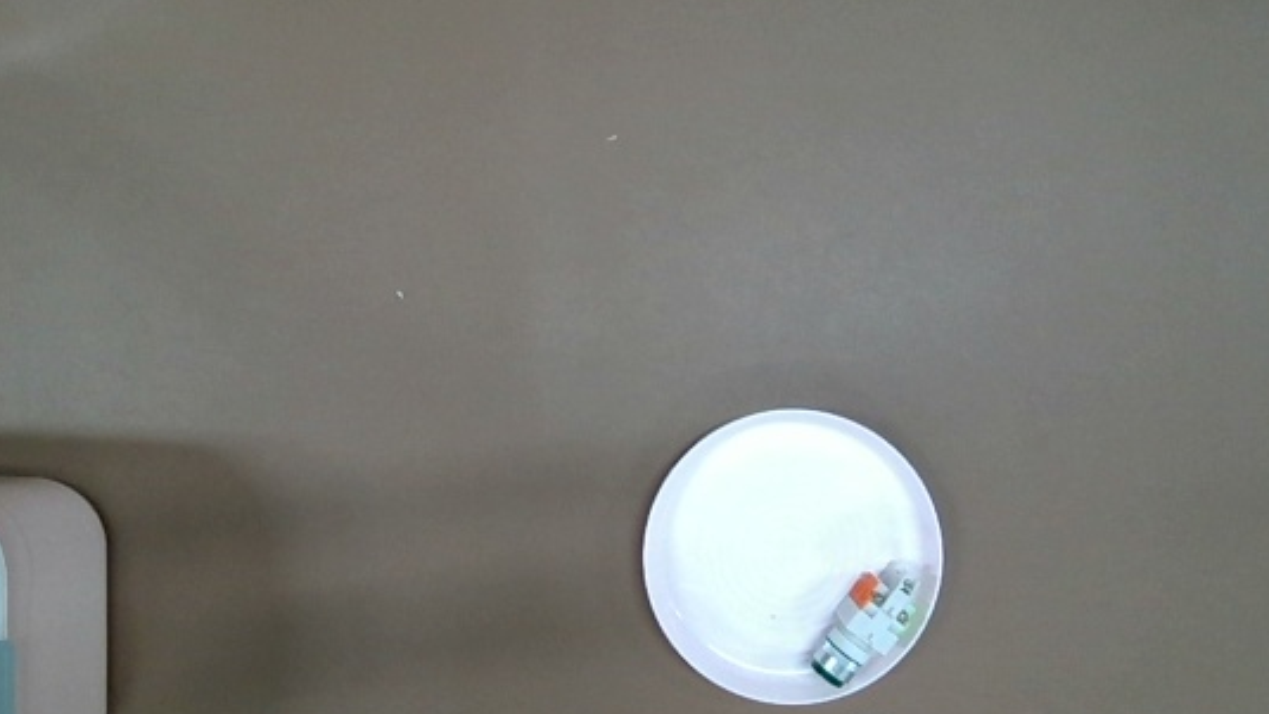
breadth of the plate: 19 cm
